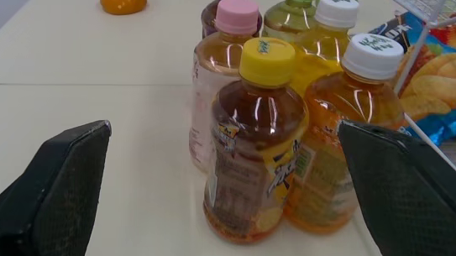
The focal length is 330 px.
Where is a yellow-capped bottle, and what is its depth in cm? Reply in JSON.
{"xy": [256, 141], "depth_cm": 19.6}
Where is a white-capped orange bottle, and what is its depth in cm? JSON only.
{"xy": [322, 164], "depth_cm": 21.7}
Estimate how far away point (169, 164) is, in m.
0.33
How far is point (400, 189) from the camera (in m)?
0.07
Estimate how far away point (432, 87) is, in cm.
29.7
